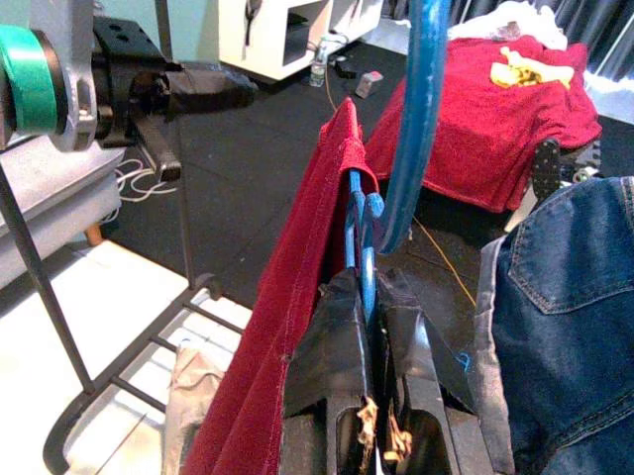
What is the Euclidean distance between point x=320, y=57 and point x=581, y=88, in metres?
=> about 1.218 m
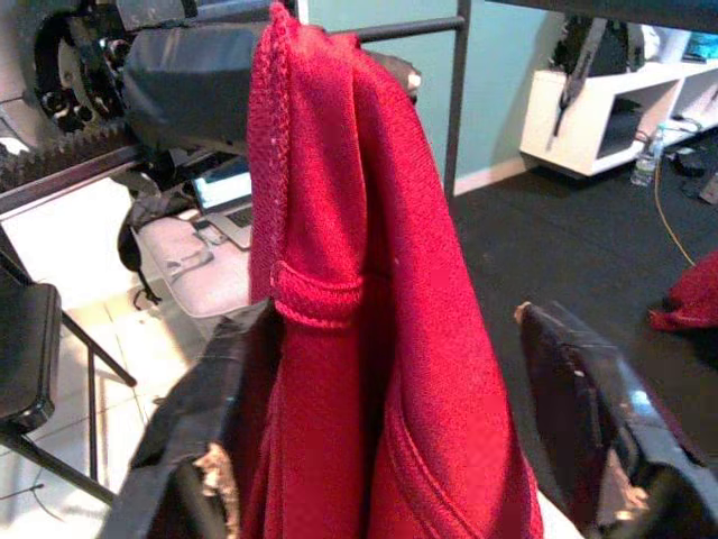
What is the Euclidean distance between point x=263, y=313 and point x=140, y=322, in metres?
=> about 1.213 m
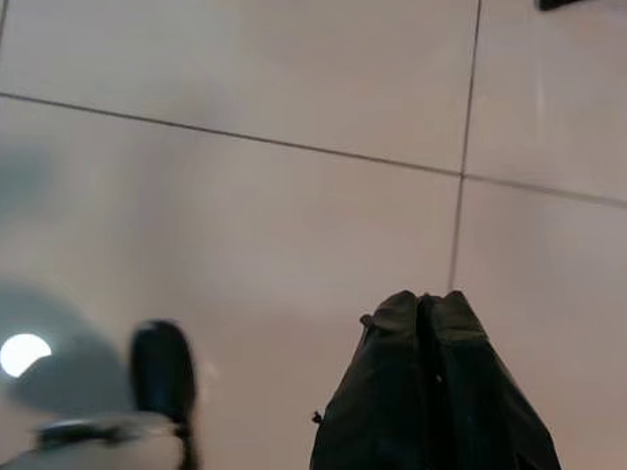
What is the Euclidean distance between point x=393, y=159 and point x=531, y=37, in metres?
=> about 0.276 m
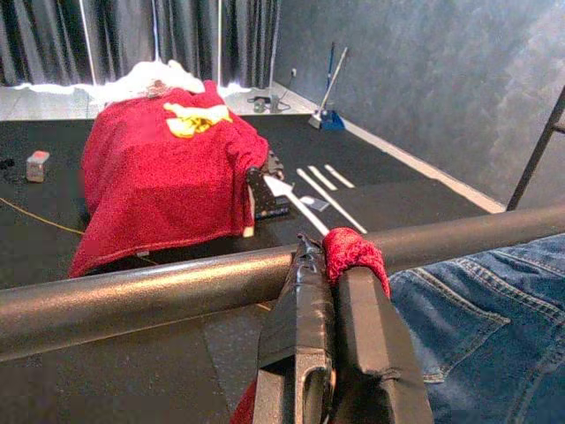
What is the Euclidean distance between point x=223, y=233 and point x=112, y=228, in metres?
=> about 0.357 m
